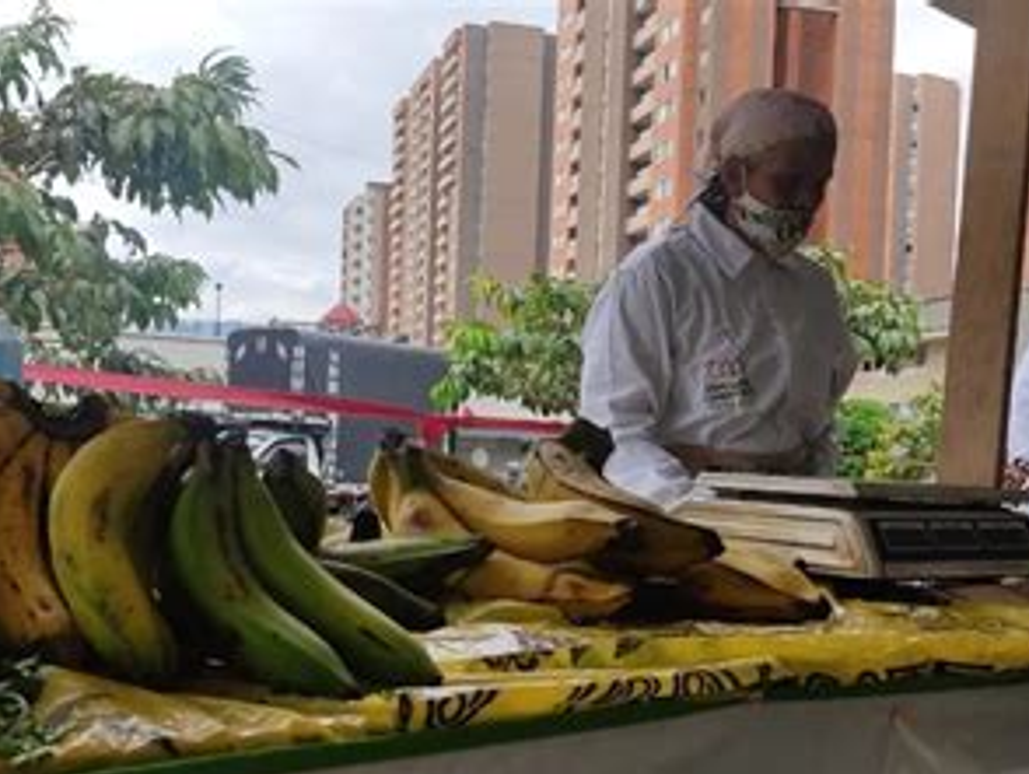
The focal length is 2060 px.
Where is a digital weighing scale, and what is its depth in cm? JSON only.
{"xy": [873, 527], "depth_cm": 209.2}
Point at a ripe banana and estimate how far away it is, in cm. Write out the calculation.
Position in the image: (117, 544)
Opposite edges: (113, 425), (120, 674)
Apparent size = √((120 - 113)² + (674 - 425)²) = 249 px
True size ≈ 17.4 cm
Depth = focal length · true size / apparent size = 2060 · 17.4 / 249 = 144.0 cm
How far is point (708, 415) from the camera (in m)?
3.08
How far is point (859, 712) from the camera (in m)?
1.83
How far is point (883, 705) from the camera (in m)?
1.85
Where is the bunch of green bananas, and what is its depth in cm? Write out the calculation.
Position in the image: (208, 572)
Opposite edges: (61, 478), (428, 684)
Apparent size = √((428 - 61)² + (684 - 478)²) = 421 px
True size ≈ 30.1 cm
Depth = focal length · true size / apparent size = 2060 · 30.1 / 421 = 147.3 cm
